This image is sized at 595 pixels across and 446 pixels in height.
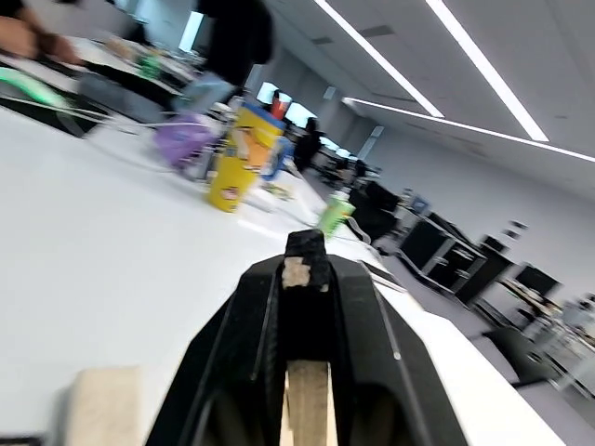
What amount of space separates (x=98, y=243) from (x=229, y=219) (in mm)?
267

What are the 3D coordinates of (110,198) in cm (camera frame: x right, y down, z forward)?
(-26.1, -6.0, 38.1)

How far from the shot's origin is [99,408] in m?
0.163

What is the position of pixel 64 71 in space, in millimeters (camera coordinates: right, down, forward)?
(-641, -462, 748)

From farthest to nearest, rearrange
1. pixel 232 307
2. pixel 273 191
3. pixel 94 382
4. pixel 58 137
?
pixel 273 191 → pixel 58 137 → pixel 94 382 → pixel 232 307

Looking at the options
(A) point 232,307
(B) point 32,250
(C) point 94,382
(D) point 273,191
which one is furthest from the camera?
(D) point 273,191

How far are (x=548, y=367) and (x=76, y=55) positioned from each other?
6.082ft

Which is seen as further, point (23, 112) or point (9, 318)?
point (23, 112)

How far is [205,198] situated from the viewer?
57.6 centimetres

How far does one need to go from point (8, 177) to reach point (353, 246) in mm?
792

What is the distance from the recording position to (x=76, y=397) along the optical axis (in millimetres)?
162

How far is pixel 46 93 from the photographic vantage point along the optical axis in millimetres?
505

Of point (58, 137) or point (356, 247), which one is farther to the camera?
point (356, 247)

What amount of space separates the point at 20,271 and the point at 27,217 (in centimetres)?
8.0

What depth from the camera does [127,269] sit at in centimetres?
29.2

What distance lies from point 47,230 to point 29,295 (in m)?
0.091

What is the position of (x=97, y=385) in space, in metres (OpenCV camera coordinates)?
(-0.127, 0.088, 0.173)

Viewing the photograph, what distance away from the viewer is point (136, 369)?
0.194 meters

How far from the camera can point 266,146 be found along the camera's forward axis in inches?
21.28

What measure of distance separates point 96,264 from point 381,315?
0.304 m

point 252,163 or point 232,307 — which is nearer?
point 232,307

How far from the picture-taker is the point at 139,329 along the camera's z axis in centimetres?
24.2

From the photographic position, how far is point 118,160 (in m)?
0.501
